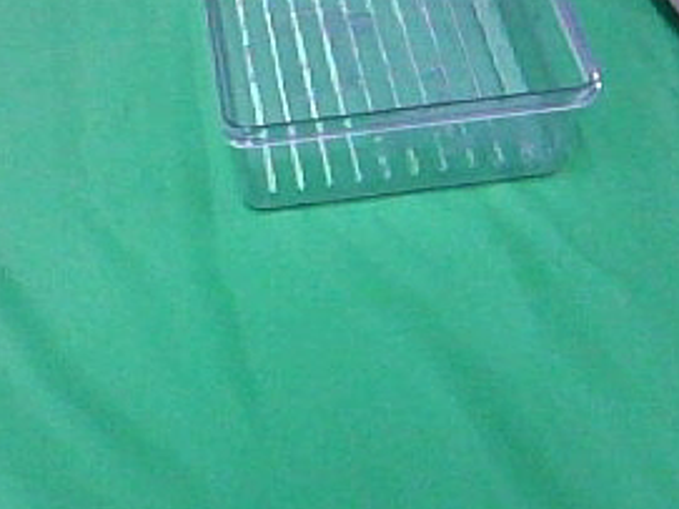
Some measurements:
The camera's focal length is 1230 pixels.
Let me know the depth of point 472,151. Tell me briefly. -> The estimated depth of point 472,151 from the camera is 44.9 cm.
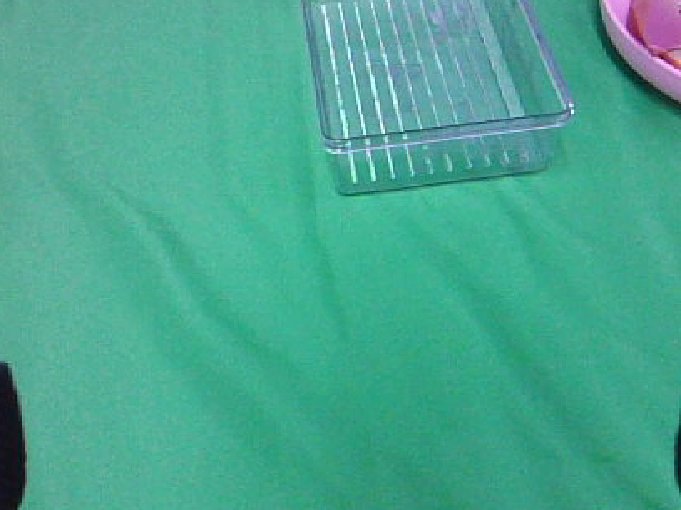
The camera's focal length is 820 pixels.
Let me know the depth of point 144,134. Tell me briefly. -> The estimated depth of point 144,134 from the camera is 49.0 cm.
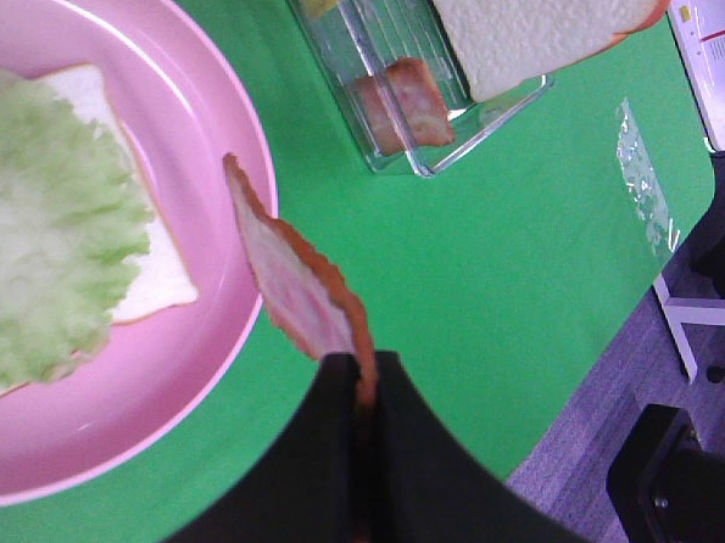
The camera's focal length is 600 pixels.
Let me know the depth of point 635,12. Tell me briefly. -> The estimated depth of point 635,12 from the camera is 30.2 cm.
